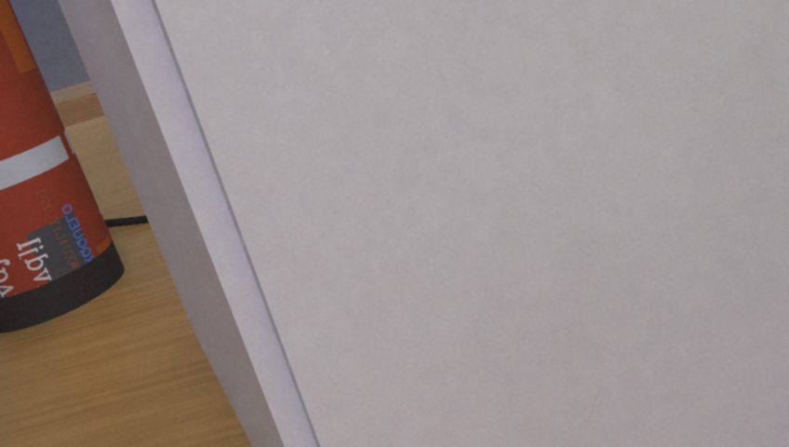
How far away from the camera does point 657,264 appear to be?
125 millimetres

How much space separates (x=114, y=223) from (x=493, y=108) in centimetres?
37.1

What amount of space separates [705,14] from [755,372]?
0.202 ft

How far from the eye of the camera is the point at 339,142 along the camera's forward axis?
0.330 feet

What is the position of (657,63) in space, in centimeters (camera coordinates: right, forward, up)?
(3.8, 11.7, 2.3)

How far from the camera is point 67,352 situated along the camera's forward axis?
0.30m

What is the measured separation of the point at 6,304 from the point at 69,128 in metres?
0.61

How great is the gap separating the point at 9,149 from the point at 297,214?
25.6 centimetres

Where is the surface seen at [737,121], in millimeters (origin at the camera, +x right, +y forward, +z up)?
(53, 125, 16)

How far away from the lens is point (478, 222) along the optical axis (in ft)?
0.36

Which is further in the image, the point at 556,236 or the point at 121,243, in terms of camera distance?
the point at 121,243

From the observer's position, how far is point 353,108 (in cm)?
10.0

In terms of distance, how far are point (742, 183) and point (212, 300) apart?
86 millimetres

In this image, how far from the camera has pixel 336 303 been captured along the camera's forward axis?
10.5cm

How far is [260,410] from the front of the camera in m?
0.13

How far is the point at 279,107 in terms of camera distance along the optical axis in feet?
0.32

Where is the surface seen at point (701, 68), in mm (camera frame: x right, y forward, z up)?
(45, 120, 23)

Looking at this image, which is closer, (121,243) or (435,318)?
(435,318)

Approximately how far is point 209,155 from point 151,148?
0.03 m

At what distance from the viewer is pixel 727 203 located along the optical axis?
0.420ft
